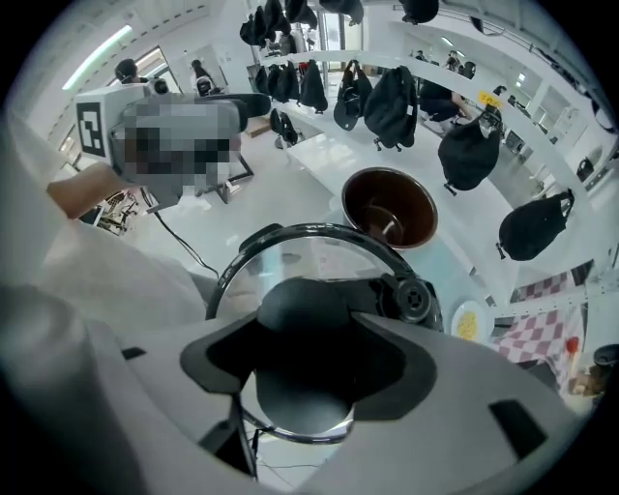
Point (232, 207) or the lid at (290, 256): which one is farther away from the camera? point (232, 207)
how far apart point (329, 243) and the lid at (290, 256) around 4.2 centimeters
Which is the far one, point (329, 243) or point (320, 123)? point (320, 123)
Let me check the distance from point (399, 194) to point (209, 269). around 148.5 centimeters
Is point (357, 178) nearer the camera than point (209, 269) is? yes
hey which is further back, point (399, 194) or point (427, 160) point (427, 160)
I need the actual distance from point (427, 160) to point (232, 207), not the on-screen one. around 161.2 centimeters
